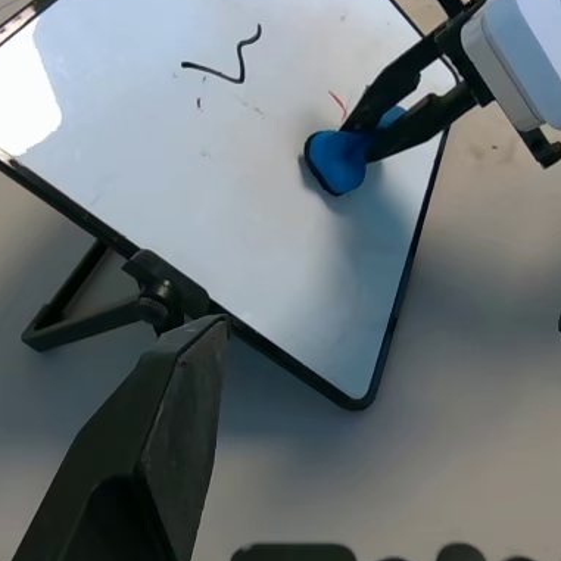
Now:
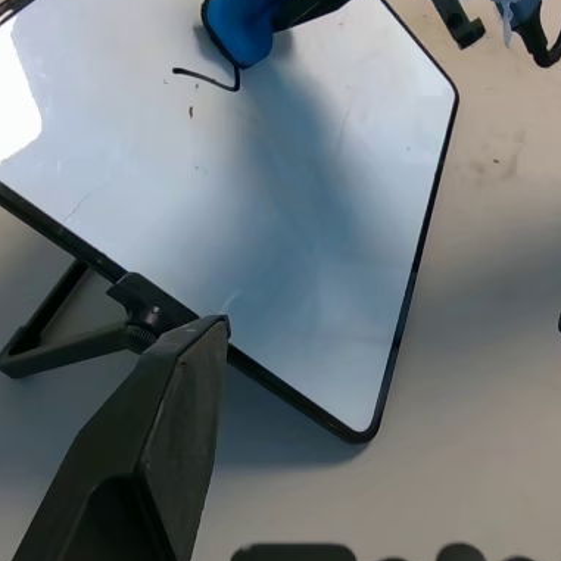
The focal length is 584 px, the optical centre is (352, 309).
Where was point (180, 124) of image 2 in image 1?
[188, 116]
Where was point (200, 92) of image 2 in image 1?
[208, 84]
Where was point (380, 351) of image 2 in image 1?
[377, 331]
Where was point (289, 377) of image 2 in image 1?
[290, 349]
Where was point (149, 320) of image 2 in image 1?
[160, 292]
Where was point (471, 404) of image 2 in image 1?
[464, 377]
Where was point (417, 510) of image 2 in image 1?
[409, 473]
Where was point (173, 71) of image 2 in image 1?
[181, 65]
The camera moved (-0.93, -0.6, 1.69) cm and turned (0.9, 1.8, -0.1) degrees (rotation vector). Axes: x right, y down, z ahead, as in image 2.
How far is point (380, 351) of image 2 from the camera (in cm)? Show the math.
Match in image 1: (377, 331)
Lens distortion: small
Without the rotation = (377, 331) rotated by (-0.9, -1.8, 0.1) degrees = (359, 340)
Disparity in x = 359 - 380 = -21 px
Pixels from centre = 359 - 352 = 7 px
Depth = (focal length * move right - pixels from centre * move ahead) / disparity = (584 * (-0.93) - 7 * 1.69) / (-21) = (-543.12 - 11.83) / (-21) = -554.95 / (-21) = 26.4 cm
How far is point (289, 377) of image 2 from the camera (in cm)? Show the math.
Match in image 1: (290, 349)
Lens distortion: small
Without the rotation = (290, 349) rotated by (-0.9, -1.8, 0.1) degrees = (271, 358)
Disparity in y = 358 - 377 = -19 px
Pixels from centre = 358 - 309 = 49 px
Depth = (focal length * move down - pixels from centre * move ahead) / disparity = (584 * (-0.6) - 49 * 1.69) / (-19) = (-350.4 - 82.81) / (-19) = -433.21 / (-19) = 22.8 cm
